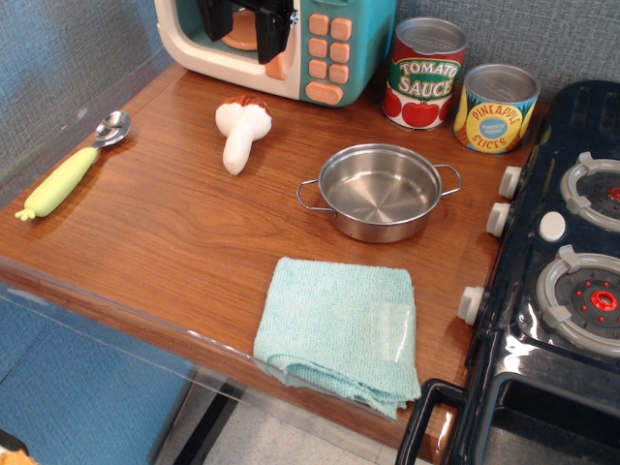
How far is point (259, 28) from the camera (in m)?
0.447
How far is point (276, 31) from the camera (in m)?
0.447
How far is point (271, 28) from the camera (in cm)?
44.1
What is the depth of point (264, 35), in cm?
44.8
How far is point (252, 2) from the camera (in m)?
0.447
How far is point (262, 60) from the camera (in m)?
0.470
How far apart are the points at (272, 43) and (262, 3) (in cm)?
3.0
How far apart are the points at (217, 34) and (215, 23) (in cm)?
1.0
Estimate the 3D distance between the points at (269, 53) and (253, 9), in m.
0.035
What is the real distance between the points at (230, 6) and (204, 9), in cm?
2.7
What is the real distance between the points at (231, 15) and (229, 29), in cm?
1.2
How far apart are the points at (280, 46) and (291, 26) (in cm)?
3.8
